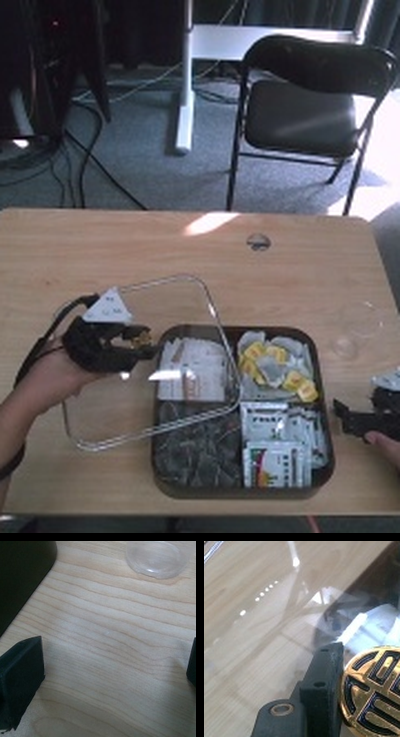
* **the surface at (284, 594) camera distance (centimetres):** 29.3
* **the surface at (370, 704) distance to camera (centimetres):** 8.8
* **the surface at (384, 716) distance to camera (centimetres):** 8.6
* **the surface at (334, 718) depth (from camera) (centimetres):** 7.8
